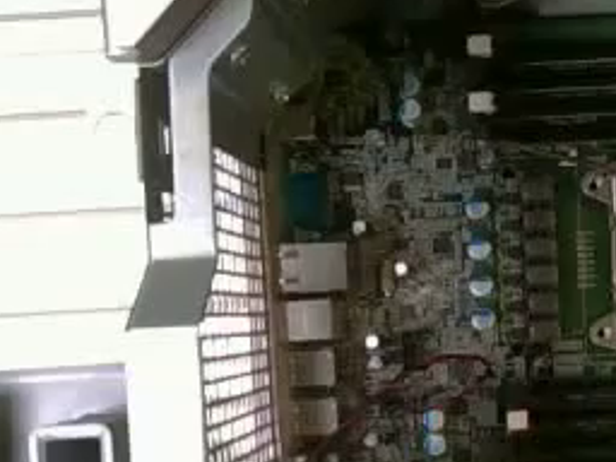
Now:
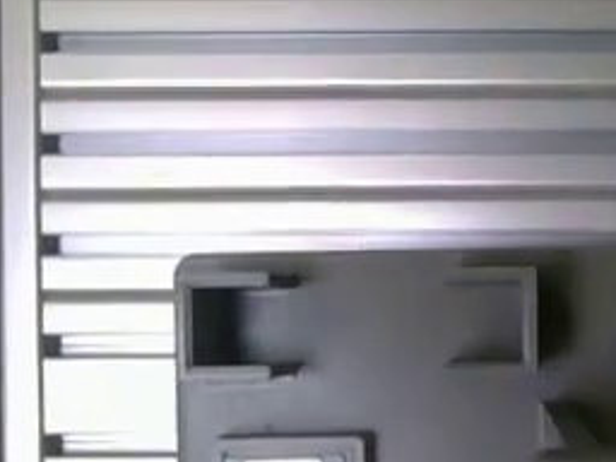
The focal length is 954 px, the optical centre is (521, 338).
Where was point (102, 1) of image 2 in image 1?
out of view
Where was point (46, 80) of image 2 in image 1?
out of view
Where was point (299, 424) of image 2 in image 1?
out of view
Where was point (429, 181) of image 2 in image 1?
out of view
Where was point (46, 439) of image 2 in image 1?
out of view
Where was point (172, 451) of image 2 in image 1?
out of view
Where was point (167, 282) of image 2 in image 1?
out of view
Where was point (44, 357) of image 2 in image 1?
out of view
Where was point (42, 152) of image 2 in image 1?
out of view
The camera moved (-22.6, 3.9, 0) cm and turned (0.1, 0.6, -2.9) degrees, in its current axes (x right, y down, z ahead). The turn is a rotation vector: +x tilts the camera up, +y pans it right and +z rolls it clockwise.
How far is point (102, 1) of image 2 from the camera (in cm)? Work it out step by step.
In image 1: out of view, so can't triangulate
Estimated depth ≈ 37.3 cm
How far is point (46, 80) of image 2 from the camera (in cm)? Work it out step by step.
In image 1: out of view, so can't triangulate
Estimated depth ≈ 37.3 cm
